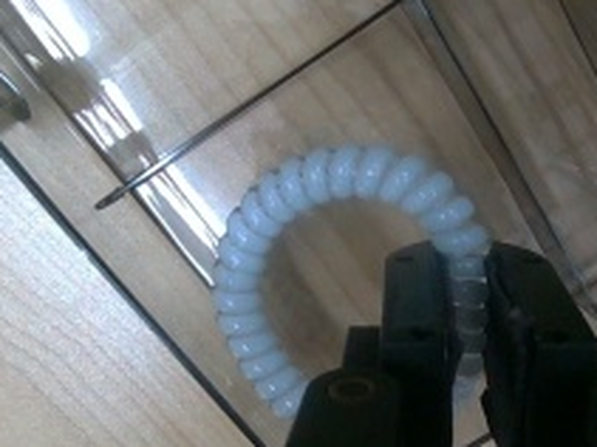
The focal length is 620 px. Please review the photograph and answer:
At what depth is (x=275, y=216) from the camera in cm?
9.7

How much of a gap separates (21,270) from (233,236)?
5.6cm

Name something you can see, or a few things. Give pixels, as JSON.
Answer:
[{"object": "pale blue spiral hair tie", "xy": [284, 213]}]

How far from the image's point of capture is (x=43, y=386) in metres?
0.138

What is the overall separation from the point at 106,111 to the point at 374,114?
0.051m

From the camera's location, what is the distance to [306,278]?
132mm

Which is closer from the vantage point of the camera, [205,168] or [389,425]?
[389,425]

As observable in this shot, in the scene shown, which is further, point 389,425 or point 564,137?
point 564,137

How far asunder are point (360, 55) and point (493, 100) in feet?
0.094

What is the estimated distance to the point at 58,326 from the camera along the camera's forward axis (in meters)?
0.134

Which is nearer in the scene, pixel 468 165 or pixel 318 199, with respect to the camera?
pixel 318 199

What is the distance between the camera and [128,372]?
13.7 centimetres

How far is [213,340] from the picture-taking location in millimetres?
136

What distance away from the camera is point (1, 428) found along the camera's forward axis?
14.0cm

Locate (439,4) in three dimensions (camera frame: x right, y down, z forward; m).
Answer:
(0.028, -0.042, 0.119)

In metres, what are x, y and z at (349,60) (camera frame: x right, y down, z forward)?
(0.010, -0.031, 0.122)

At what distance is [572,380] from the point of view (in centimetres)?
6.9

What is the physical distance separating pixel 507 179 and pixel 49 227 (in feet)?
0.305
